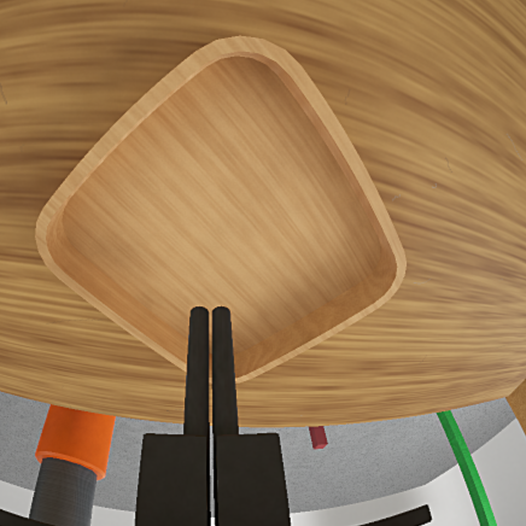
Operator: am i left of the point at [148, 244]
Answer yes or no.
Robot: No
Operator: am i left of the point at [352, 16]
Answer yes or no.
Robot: Yes
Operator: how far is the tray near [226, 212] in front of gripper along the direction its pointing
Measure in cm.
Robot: 2.6 cm
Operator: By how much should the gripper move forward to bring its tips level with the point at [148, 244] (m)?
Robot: 0.025 m
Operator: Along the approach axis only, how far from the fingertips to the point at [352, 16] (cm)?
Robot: 3.1 cm
